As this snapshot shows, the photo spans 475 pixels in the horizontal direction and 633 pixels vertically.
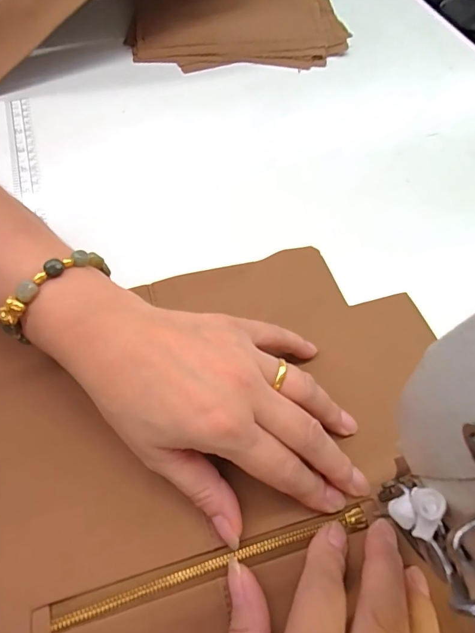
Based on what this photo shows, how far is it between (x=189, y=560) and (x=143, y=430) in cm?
7.4

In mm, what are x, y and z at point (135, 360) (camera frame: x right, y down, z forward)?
(-53, 22, 194)

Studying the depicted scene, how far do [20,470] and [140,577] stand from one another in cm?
8.8

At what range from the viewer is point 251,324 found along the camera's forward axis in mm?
233

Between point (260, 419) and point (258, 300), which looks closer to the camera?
point (260, 419)

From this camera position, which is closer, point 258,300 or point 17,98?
point 258,300

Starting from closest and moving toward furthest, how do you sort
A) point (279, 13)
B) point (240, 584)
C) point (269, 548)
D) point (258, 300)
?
point (240, 584)
point (269, 548)
point (258, 300)
point (279, 13)

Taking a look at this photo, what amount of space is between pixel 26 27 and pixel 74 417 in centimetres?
36.3

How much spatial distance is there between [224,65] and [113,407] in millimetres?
378

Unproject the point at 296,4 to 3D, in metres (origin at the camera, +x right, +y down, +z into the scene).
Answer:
(0.067, -0.361, 0.430)

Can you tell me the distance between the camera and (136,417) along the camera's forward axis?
19.1cm

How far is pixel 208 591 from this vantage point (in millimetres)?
199

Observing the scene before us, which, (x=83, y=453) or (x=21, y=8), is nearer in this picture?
(x=83, y=453)

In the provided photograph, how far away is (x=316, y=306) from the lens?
278 mm

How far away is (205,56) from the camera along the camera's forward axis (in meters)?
0.395

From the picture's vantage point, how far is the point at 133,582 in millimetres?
198

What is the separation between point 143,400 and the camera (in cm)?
19.0

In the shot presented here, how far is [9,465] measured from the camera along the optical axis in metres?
0.215

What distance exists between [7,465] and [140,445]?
87mm

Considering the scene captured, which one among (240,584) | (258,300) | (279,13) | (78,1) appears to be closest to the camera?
(240,584)

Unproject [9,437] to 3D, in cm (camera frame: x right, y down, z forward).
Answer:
(-13.7, 7.2, 22.2)

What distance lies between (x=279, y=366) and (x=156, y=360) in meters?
0.068

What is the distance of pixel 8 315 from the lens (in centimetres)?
19.5
